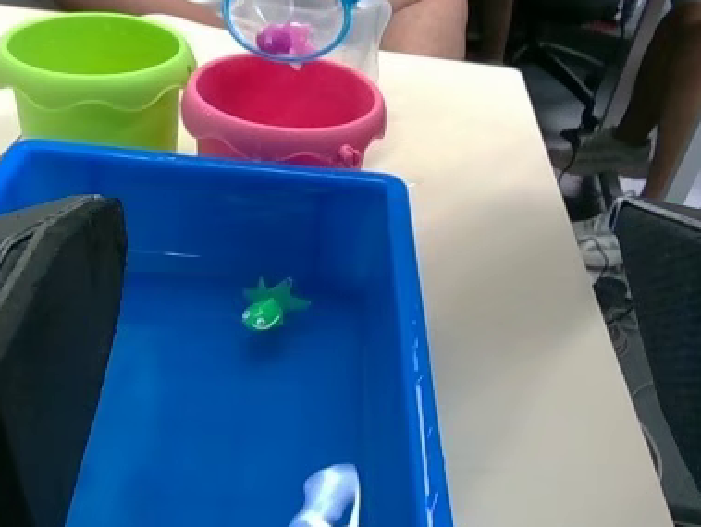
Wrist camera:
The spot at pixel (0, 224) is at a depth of 0.075 metres.
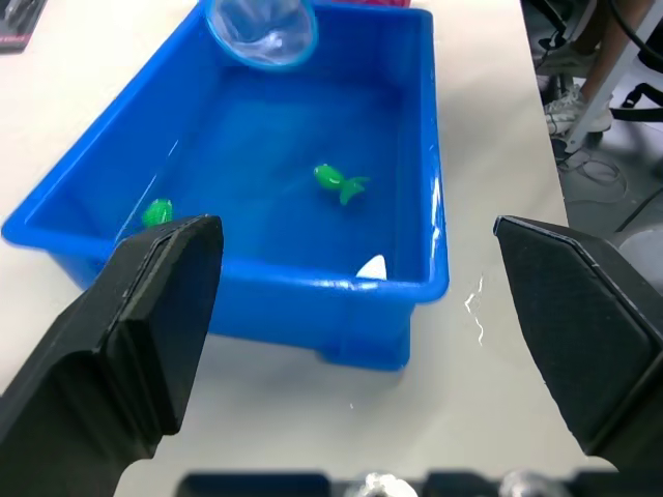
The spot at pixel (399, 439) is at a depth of 0.199 metres.
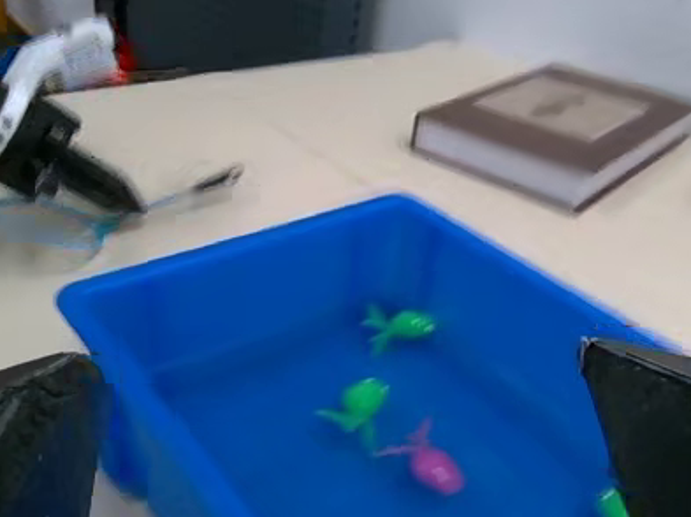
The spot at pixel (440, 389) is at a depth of 0.334 metres.
